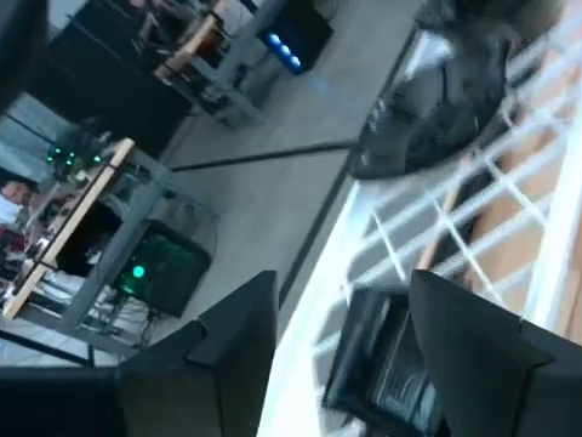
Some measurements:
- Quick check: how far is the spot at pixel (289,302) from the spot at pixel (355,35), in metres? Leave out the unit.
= 2.17
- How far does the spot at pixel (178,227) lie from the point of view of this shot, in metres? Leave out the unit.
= 3.12
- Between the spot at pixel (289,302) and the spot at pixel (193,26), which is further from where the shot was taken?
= spot at pixel (193,26)
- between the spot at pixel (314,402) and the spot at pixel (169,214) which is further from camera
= spot at pixel (169,214)
